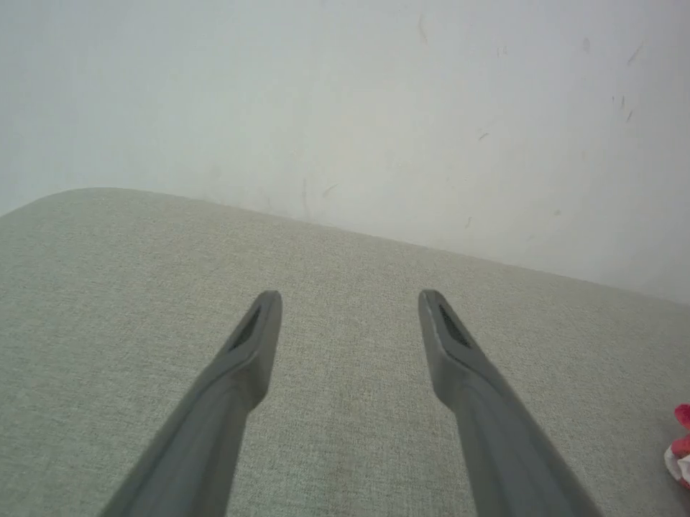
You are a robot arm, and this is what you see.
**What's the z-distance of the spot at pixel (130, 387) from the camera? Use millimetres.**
It's about 211 mm away.

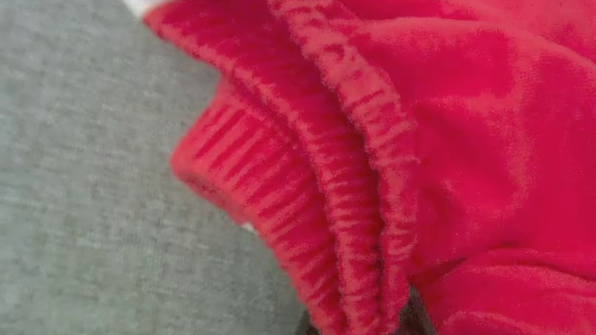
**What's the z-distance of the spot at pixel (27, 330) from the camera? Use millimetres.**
It's about 81 mm away.

